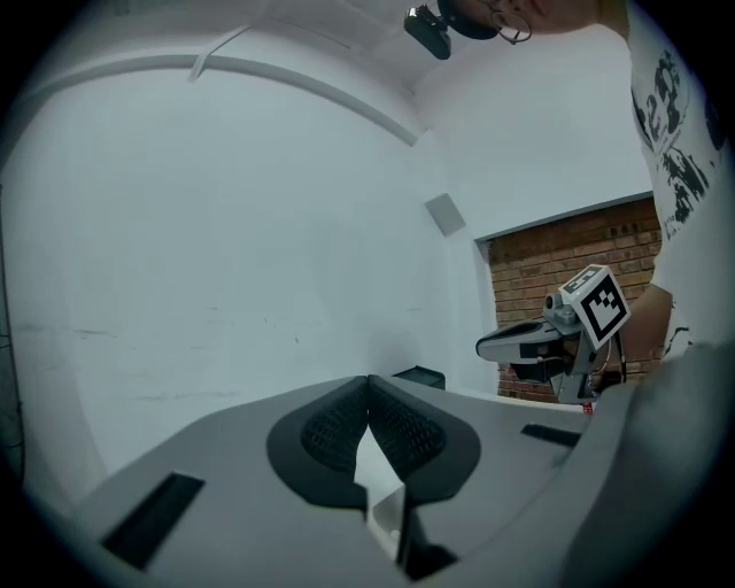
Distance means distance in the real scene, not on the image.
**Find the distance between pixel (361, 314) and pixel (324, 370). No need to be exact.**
The distance is about 0.22 meters.

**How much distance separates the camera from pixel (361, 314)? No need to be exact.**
Estimated at 0.59 meters.

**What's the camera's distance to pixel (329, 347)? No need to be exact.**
Estimated at 0.51 meters.

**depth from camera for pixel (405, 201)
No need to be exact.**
Its depth is about 0.82 meters.

